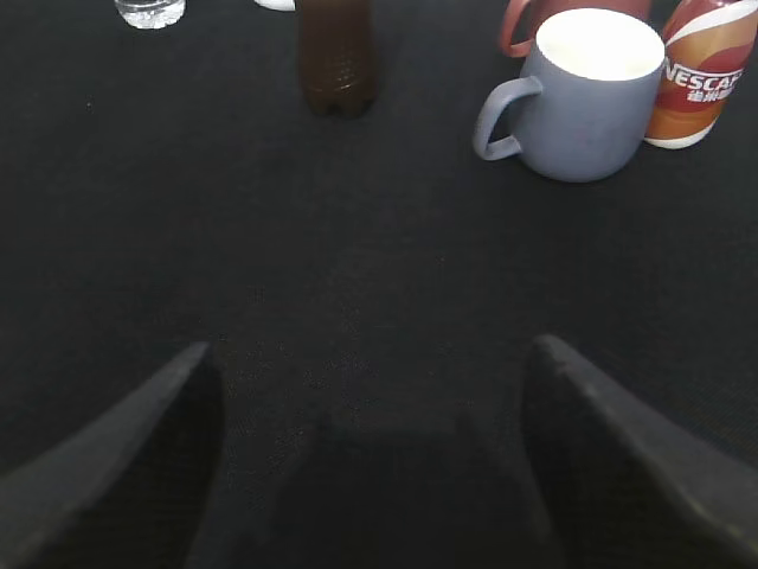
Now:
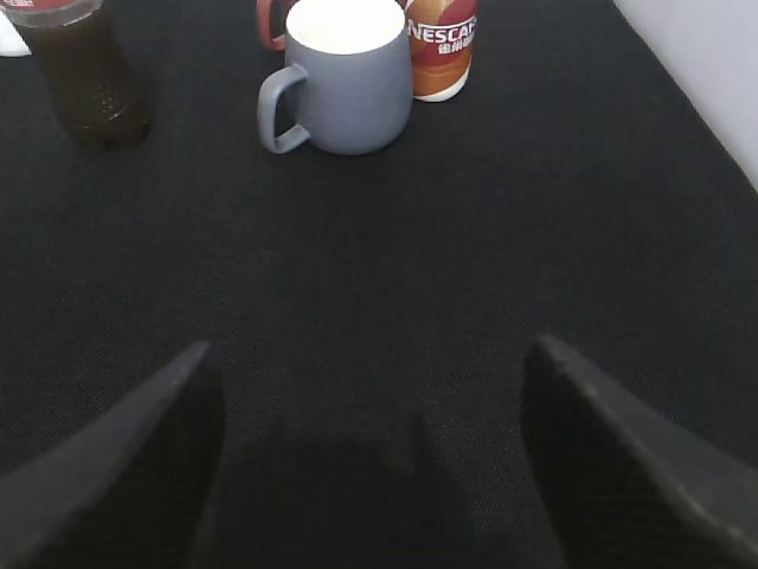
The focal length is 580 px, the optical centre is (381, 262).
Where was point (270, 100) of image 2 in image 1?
[496, 106]
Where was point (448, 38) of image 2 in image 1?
[703, 86]
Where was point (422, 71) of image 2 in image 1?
[662, 114]
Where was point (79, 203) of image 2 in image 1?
[293, 156]
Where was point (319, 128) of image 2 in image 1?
[533, 145]
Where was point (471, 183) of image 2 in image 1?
[682, 246]
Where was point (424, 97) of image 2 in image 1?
[655, 141]
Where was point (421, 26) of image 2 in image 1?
[676, 67]
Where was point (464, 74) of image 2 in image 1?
[707, 127]
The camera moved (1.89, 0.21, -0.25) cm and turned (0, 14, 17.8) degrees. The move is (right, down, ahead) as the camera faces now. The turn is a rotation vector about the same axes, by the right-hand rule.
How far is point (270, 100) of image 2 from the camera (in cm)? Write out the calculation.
In image 1: (496, 106)
Lens distortion: small
Without the rotation = (496, 106) rotated by (0, -14, -17.8) degrees = (302, 102)
Parallax in x = 302 - 270 = 32 px
Pixels from centre = 302 - 381 = -79 px
Depth = (focal length * move right - pixels from centre * move ahead) / parallax = (580 * 1.89 - (-79) * (-0.25)) / 32 = (1096.2 - 19.75) / 32 = 1076.45 / 32 = 33.6 cm
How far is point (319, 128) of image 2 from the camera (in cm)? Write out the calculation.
In image 1: (533, 145)
Lens distortion: small
Without the rotation = (533, 145) rotated by (0, -14, -17.8) degrees = (349, 130)
Parallax in x = 349 - 319 = 30 px
Pixels from centre = 349 - 381 = -32 px
Depth = (focal length * move right - pixels from centre * move ahead) / parallax = (580 * 1.89 - (-32) * (-0.25)) / 30 = (1096.2 - 8) / 30 = 1088.2 / 30 = 36.3 cm
